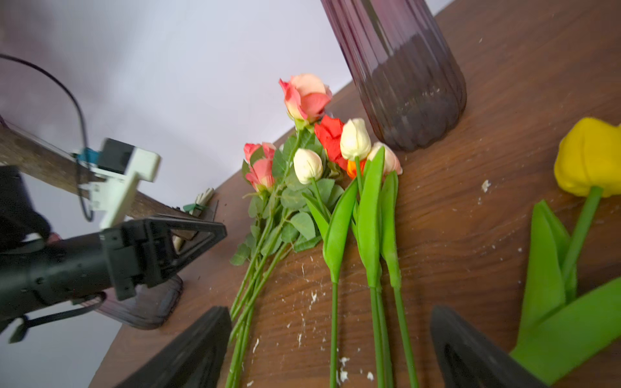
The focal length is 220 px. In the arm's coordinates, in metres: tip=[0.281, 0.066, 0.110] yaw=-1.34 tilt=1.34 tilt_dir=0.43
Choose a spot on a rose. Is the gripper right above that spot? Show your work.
Rose: at (307, 93)
Spot straight below the gripper: (414, 361)
Gap right in the picture ≈ -0.029 m
Gap up in the picture ≈ 0.283 m
Picture right, in the arm's axes = (cos(yaw), sin(yaw)) = (cos(-1.34), sin(-1.34)) = (0.229, -0.973)
Picture up, in the arm's axes = (-sin(yaw), cos(yaw)) = (0.973, 0.229)
Move = gap right × picture right + gap up × picture up = -0.029 × (0.229, -0.973) + 0.283 × (0.973, 0.229) = (0.269, 0.093) m
Goal = tip + move = (0.281, 0.066) + (0.269, 0.093) = (0.550, 0.159) m
Distance to move = √(0.269² + 0.093²) = 0.285 m
Lined up (within 0.02 m)? 0.285 ≥ 0.02, so no
